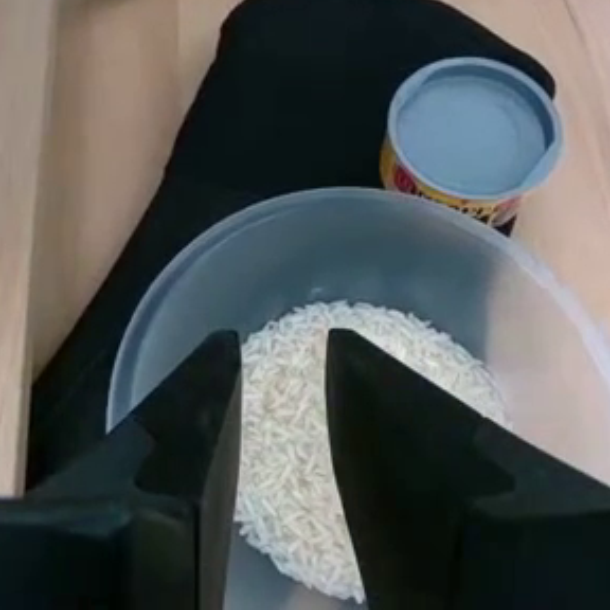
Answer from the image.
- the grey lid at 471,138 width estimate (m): 0.065
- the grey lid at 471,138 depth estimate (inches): 10.5
